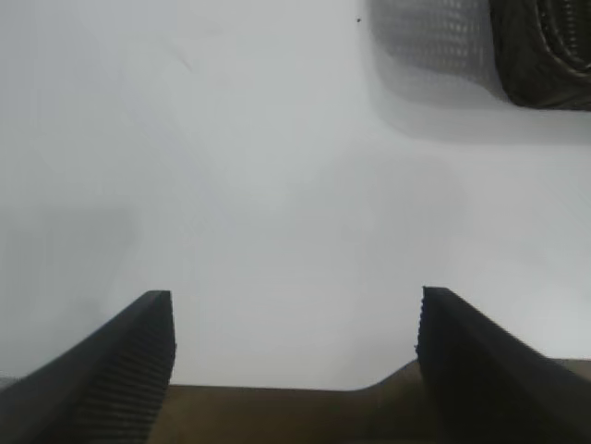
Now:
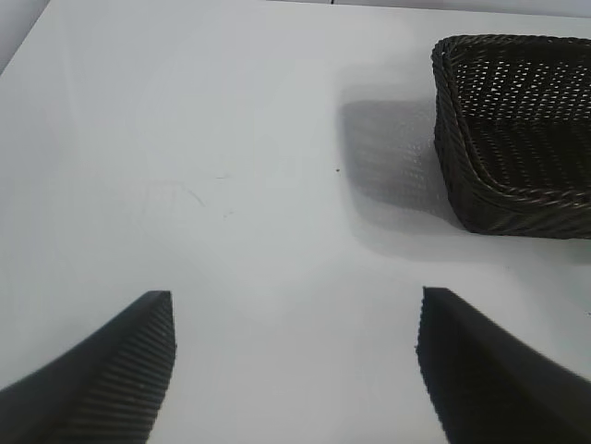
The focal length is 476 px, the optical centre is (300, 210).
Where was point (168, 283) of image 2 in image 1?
[154, 170]
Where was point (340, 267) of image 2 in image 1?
[356, 151]
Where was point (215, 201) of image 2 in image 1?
[205, 63]
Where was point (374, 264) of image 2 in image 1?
[396, 146]
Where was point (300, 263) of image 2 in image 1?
[309, 145]
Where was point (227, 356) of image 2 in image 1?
[226, 256]
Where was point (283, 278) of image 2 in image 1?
[289, 165]
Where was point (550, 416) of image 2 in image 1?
on the gripper
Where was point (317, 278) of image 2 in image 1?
[328, 165]
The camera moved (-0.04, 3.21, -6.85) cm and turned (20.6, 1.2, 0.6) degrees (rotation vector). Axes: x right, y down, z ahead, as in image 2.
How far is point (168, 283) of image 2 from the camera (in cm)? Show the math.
In image 1: (154, 170)
Lens distortion: small
Without the rotation = (154, 170) rotated by (-20.6, -1.2, -0.6) degrees = (138, 347)
Disparity in y = 347 - 283 = 64 px
Pixels from centre = 347 - 210 = 137 px
Depth = (focal length × move down - pixels from centre × move ahead) / disparity = (476 × 3.21 - 137 × (-6.85)) / 64 = (1527.96 - (-938.45)) / 64 = 2466.41 / 64 = 38.5 cm
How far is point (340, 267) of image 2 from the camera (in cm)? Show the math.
In image 1: (356, 151)
Lens distortion: small
Without the rotation = (356, 151) rotated by (-20.6, -1.2, -0.6) degrees = (347, 324)
Disparity in y = 324 - 267 = 57 px
Pixels from centre = 324 - 210 = 114 px
Depth = (focal length × move down - pixels from centre × move ahead) / disparity = (476 × 3.21 - 114 × (-6.85)) / 57 = (1527.96 - (-780.9)) / 57 = 2308.86 / 57 = 40.5 cm
